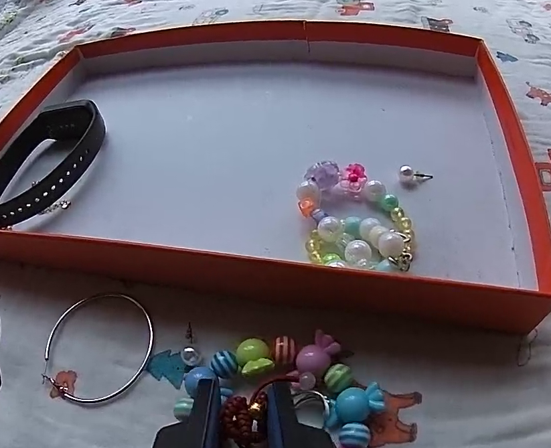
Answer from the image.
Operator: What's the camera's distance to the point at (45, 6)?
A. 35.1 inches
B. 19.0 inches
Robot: B
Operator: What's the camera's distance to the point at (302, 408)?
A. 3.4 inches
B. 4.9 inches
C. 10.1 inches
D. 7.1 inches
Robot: B
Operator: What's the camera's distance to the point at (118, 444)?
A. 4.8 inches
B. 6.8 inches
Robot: A
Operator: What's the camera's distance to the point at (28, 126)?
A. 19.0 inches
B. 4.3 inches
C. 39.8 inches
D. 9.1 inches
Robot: D
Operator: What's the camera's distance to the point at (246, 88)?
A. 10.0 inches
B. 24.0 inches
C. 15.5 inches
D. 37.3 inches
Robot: A
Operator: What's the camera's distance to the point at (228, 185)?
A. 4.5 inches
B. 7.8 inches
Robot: B
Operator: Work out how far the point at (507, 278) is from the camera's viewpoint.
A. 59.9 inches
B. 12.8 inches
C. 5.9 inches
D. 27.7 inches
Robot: C
